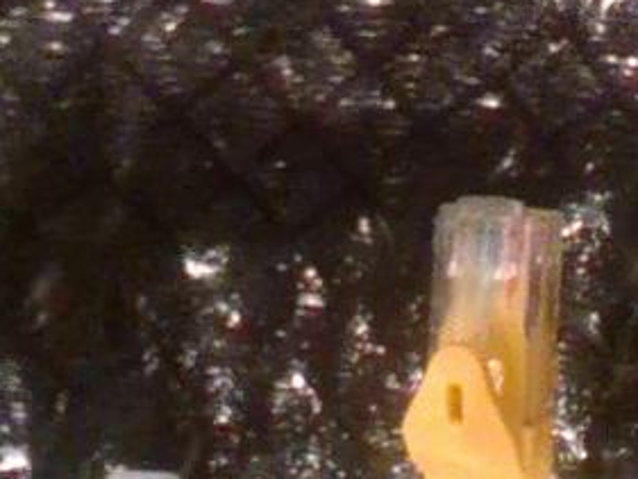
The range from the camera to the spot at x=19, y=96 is 0.13 meters.
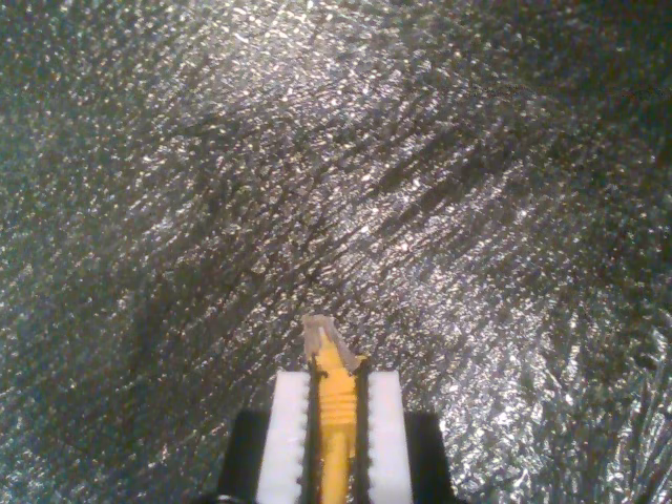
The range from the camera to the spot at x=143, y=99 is 0.25 meters.
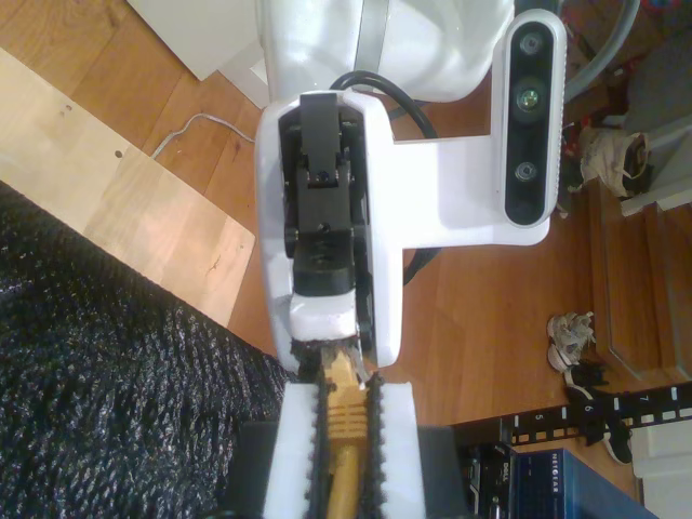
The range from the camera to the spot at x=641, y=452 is 3.72 meters.
